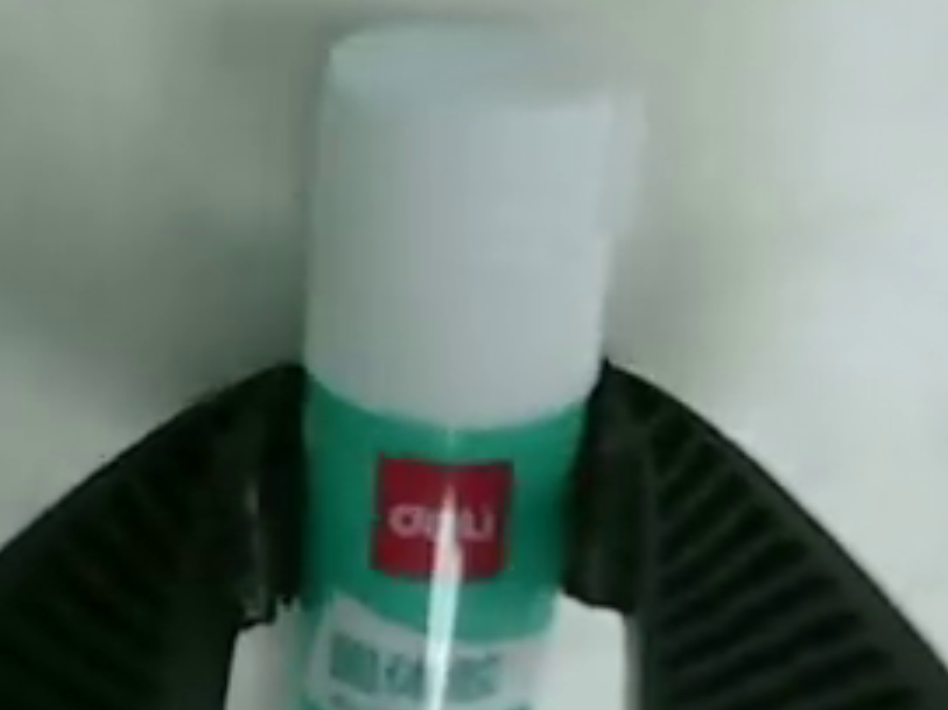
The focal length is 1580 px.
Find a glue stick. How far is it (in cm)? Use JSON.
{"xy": [449, 218], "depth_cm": 11.7}
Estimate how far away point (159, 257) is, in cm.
13.0
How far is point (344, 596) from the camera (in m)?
0.130
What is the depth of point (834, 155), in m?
0.125
